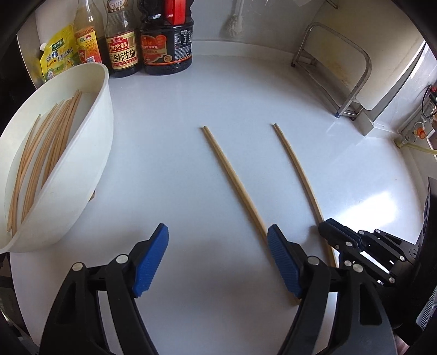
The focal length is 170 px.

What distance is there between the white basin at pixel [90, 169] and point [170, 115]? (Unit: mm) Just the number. 130
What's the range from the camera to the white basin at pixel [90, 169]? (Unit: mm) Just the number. 121
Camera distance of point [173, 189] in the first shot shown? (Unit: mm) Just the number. 166
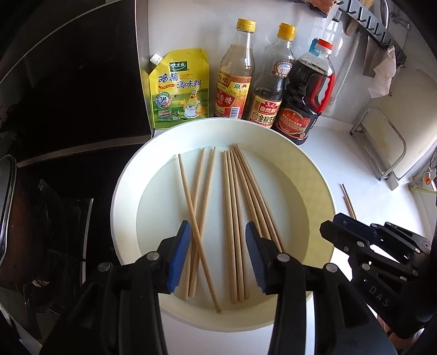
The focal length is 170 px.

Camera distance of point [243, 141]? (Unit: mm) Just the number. 290
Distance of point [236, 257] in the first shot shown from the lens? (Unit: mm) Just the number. 145
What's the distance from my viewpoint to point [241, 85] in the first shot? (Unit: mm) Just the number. 262
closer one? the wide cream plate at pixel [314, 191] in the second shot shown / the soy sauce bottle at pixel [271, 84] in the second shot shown wide cream plate
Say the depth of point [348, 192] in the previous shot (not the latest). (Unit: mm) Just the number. 194
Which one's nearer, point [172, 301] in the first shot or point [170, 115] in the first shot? point [172, 301] in the first shot
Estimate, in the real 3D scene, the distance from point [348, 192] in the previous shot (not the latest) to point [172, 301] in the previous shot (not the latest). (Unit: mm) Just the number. 264
